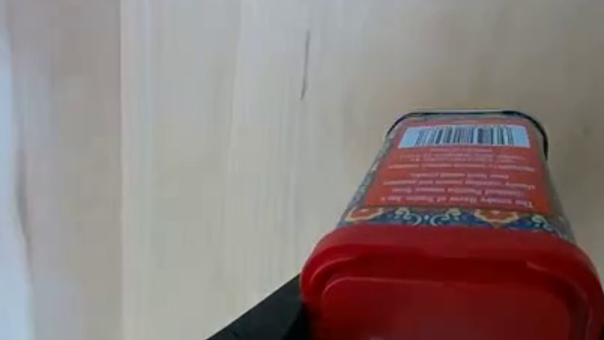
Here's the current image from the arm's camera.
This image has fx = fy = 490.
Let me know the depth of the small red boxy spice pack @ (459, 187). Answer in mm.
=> I'd estimate 85 mm.
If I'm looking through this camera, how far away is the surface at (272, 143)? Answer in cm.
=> It's roughly 19.3 cm from the lens.
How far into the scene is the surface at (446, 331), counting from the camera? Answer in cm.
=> Looks like 7.1 cm.
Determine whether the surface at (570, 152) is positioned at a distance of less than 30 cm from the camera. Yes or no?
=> Yes
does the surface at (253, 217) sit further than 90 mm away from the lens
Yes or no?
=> Yes
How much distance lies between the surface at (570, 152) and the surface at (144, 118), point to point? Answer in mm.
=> 163 mm
